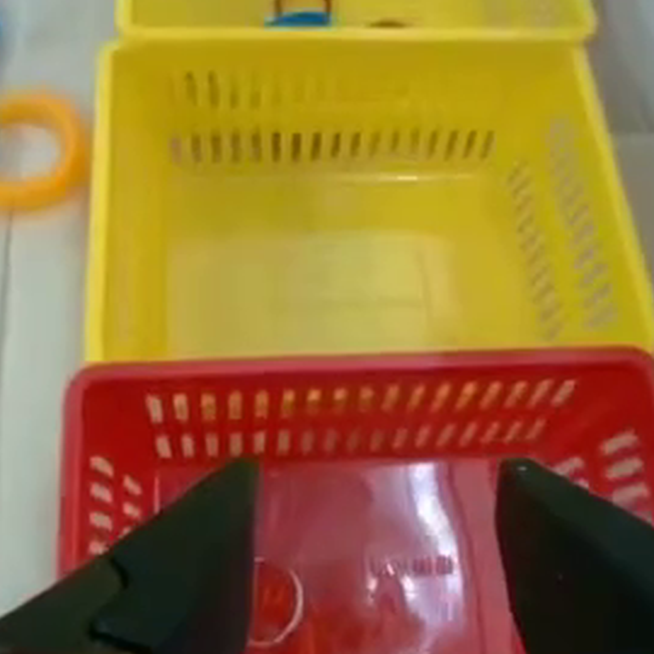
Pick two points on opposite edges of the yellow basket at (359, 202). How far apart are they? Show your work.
Actual size ~ 15.1 cm
Edges: (92, 199), (620, 189)
Size in pixels = sqrt((620 - 92)**2 + (199 - 189)**2) = 528 px
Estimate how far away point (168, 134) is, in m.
0.268
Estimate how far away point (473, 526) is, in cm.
24.2
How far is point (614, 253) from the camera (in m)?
0.227
